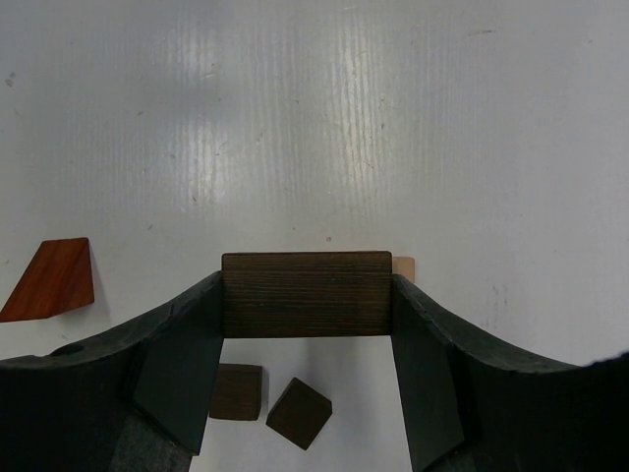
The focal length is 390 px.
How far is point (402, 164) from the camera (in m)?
0.242
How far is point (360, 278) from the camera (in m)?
0.136
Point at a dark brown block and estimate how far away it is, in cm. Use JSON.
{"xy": [302, 410], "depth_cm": 23.1}
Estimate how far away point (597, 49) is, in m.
0.241
